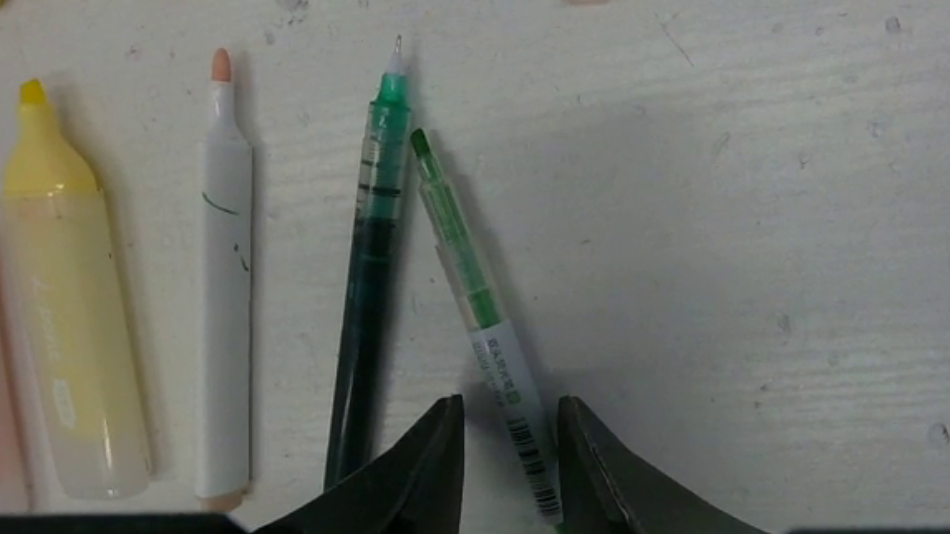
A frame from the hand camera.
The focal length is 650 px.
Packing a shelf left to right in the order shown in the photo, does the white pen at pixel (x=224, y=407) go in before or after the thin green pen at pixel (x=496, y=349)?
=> before
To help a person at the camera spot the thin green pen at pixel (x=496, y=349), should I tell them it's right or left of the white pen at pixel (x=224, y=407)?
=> right
